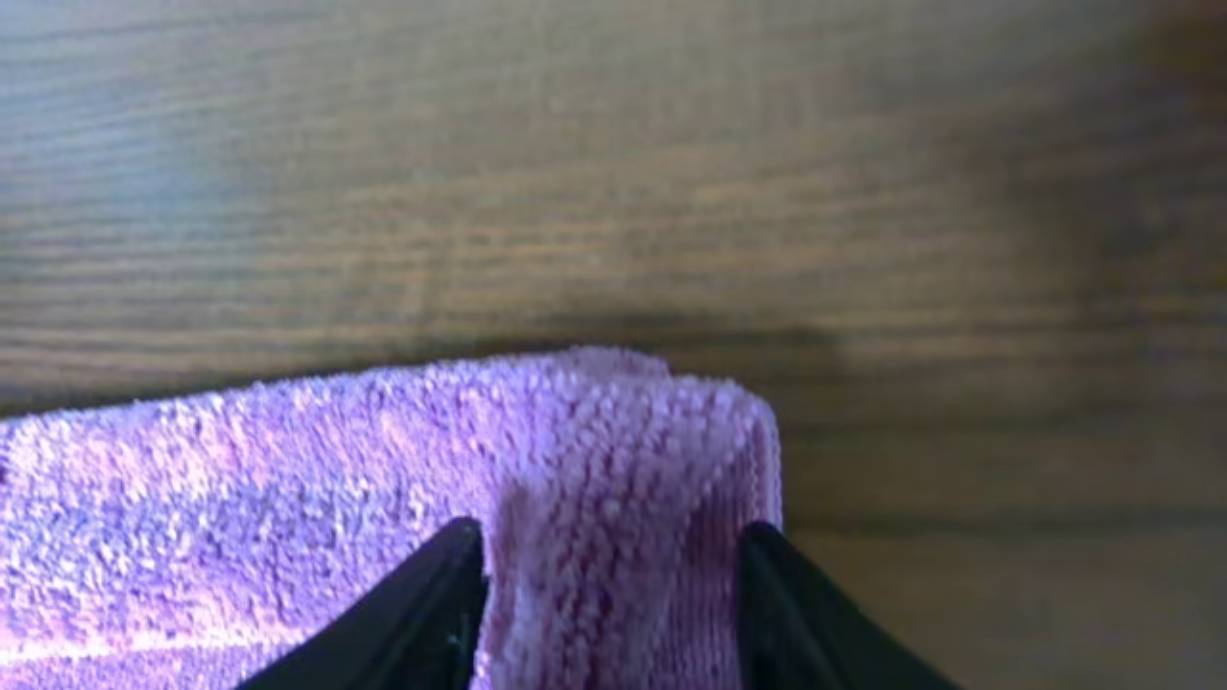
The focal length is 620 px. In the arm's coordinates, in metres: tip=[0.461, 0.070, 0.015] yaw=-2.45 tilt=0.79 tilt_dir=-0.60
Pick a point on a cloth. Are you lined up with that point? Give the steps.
Cloth: pixel (211, 514)
Spot straight below the gripper: (606, 570)
Gap right in the image ≈ -0.082 m
Gap up in the image ≈ 0.009 m
Image right, in the arm's axes = (cos(yaw), sin(yaw)) = (cos(-2.45), sin(-2.45)) = (-0.770, -0.638)
Image up, in the arm's axes = (-sin(yaw), cos(yaw)) = (0.638, -0.770)
Move = gap right × image right + gap up × image up = -0.082 × (-0.770, -0.638) + 0.009 × (0.638, -0.770) = (0.069, 0.045) m
Target = tip + move = (0.461, 0.070) + (0.069, 0.045) = (0.530, 0.115) m
Length of the move = √(0.069² + 0.045²) = 0.082 m
Lined up (within 0.02 m)? 0.082 ≥ 0.02, so no
